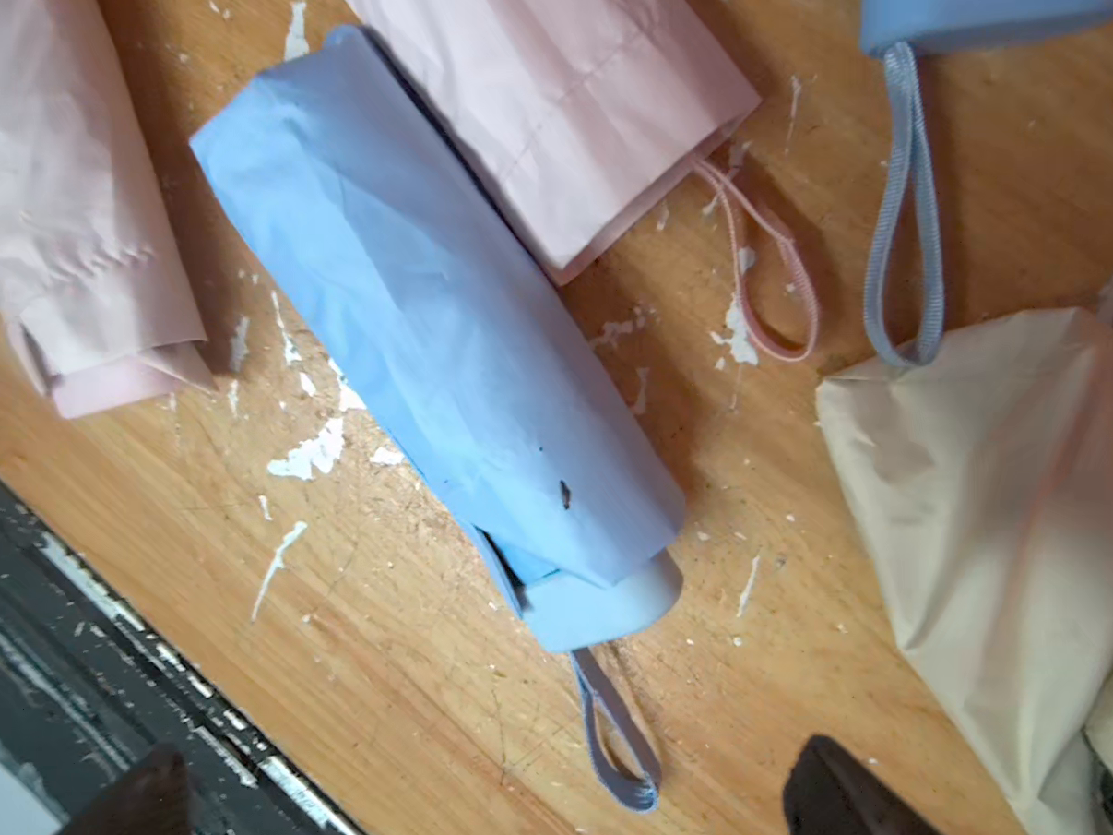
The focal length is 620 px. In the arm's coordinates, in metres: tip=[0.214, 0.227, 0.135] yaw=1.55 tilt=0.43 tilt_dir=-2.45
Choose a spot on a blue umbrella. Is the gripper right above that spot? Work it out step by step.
Blue umbrella: at (595, 593)
Spot straight below the gripper: (577, 586)
Gap right in the picture ≈ 0.005 m
Gap up in the picture ≈ -0.001 m
Picture right, in the arm's axes = (cos(yaw), sin(yaw)) = (cos(1.55), sin(1.55)) = (0.021, 1.000)
Picture up, in the arm's axes = (-sin(yaw), cos(yaw)) = (-1.000, 0.021)
Move = gap right × picture right + gap up × picture up = 0.005 × (0.021, 1.000) + (-0.001) × (-1.000, 0.021) = (0.001, 0.005) m
New position = tip + move = (0.214, 0.227) + (0.001, 0.005) = (0.215, 0.232) m
Distance to move = √(0.001² + 0.005²) = 0.005 m
Lined up (within 0.02 m)? 0.005 < 0.02, so yes
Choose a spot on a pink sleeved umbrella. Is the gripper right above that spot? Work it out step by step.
Pink sleeved umbrella: at (519, 42)
Spot straight below the gripper: (577, 586)
Gap right in the picture ≈ -0.019 m
Gap up in the picture ≈ 0.130 m
Picture right, in the arm's axes = (cos(yaw), sin(yaw)) = (cos(1.55), sin(1.55)) = (0.021, 1.000)
Picture up, in the arm's axes = (-sin(yaw), cos(yaw)) = (-1.000, 0.021)
Move = gap right × picture right + gap up × picture up = -0.019 × (0.021, 1.000) + 0.130 × (-1.000, 0.021) = (-0.130, -0.016) m
New position = tip + move = (0.214, 0.227) + (-0.130, -0.016) = (0.084, 0.211) m
Distance to move = √((-0.130)² + (-0.016)²) = 0.131 m
Lined up (within 0.02 m)? 0.131 ≥ 0.02, so no
